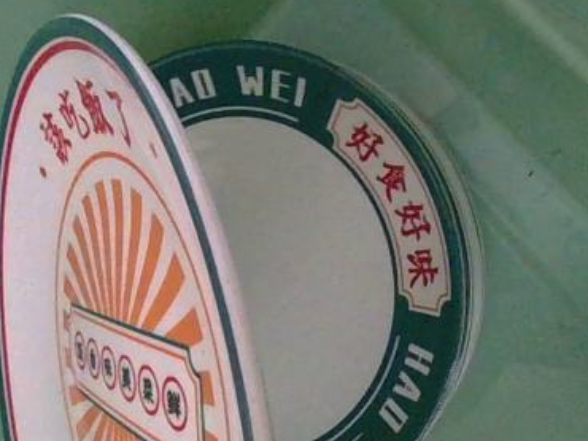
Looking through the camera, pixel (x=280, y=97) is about 228 mm away.
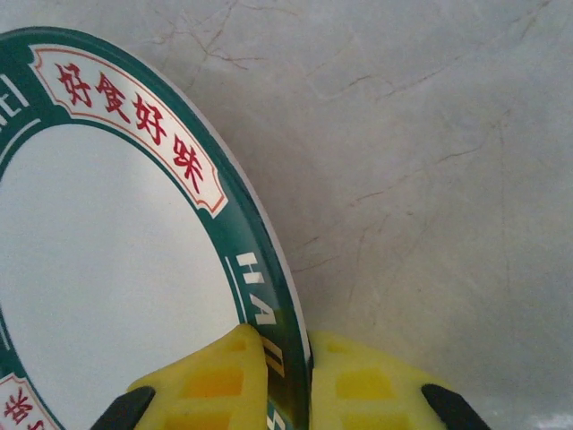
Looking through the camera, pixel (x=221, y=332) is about 102 mm away.
